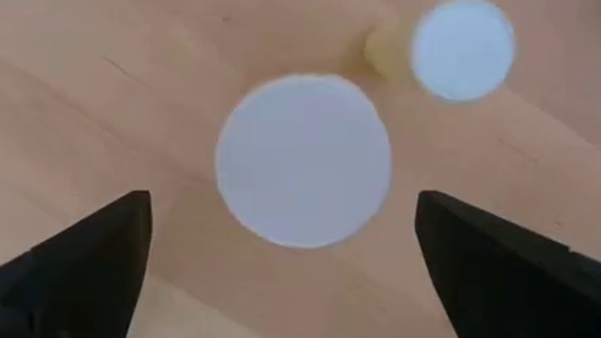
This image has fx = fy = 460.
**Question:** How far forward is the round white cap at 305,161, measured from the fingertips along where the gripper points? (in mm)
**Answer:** Around 11 millimetres to go.

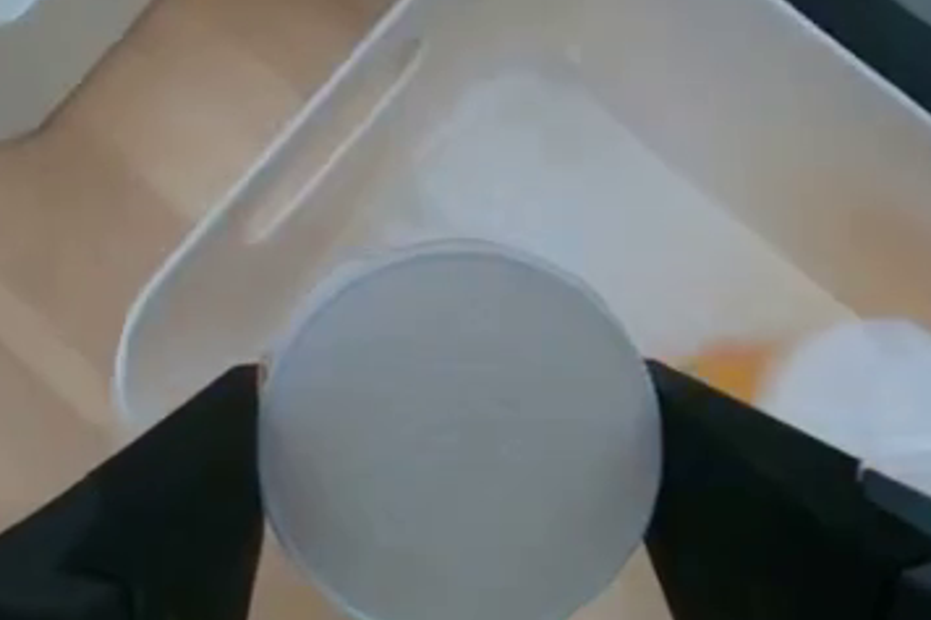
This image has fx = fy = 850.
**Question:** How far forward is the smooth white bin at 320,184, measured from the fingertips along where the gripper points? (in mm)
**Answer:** Around 90 millimetres to go.

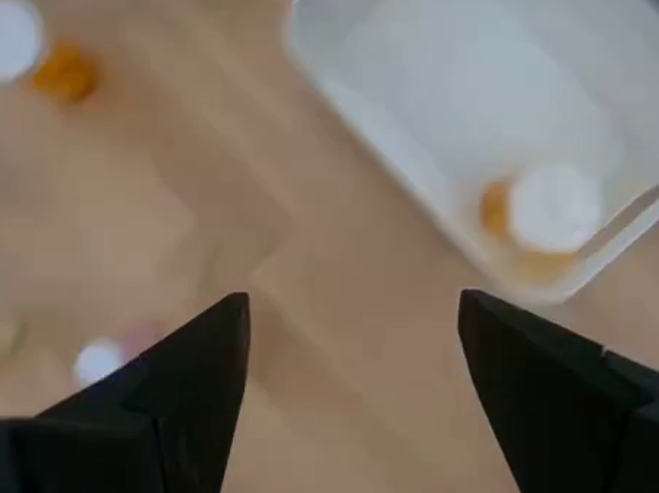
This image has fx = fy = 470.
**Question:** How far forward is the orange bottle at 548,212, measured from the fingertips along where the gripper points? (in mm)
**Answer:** Around 122 millimetres to go.

